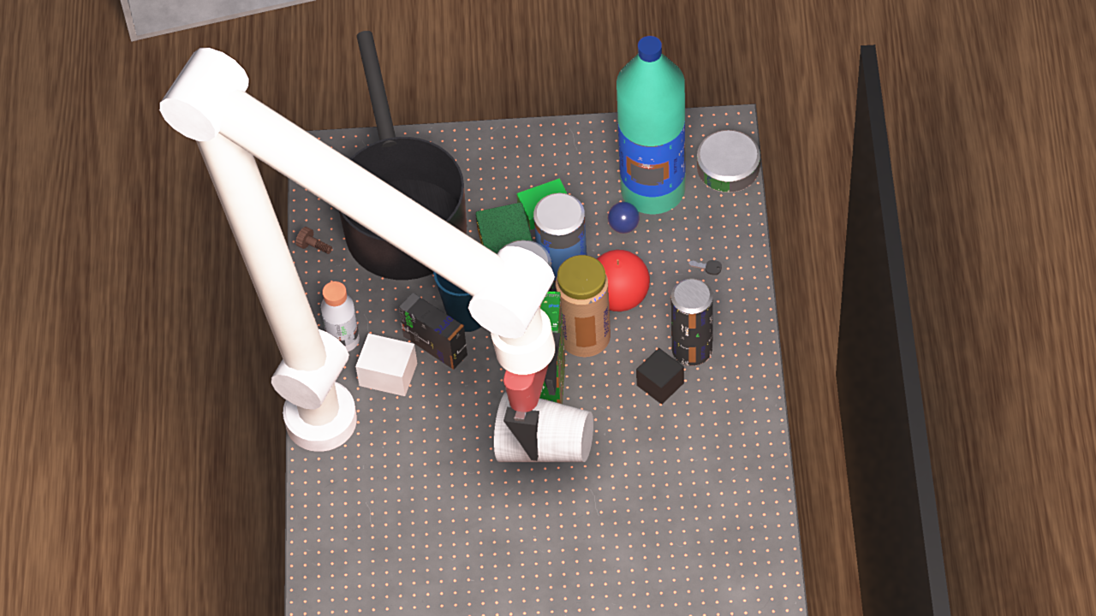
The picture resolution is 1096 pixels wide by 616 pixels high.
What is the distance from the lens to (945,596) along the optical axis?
3.476 m

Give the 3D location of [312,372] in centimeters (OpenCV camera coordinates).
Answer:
(-29.3, 8.0, 361.5)

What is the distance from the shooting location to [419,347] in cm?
382.0

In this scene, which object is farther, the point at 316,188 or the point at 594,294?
the point at 594,294

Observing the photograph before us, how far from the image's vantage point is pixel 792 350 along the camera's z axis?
15.321 ft

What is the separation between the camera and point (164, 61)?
16.556ft

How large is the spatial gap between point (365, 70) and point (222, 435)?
2.985 ft

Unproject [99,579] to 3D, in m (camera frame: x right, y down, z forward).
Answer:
(-0.692, 0.420, 4.497)

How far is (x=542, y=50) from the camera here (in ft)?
16.483

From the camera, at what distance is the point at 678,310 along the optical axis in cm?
368.1

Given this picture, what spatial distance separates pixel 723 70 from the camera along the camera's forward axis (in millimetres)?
4983

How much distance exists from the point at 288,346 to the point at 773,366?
0.646 m

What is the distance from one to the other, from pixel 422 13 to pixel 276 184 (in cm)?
43.1

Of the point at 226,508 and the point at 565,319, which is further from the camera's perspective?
the point at 226,508

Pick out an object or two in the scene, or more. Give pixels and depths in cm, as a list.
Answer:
- block (386, 364): 375.1 cm

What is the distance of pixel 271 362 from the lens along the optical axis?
15.420 feet

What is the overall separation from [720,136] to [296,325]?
0.720 metres

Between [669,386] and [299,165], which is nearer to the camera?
[299,165]
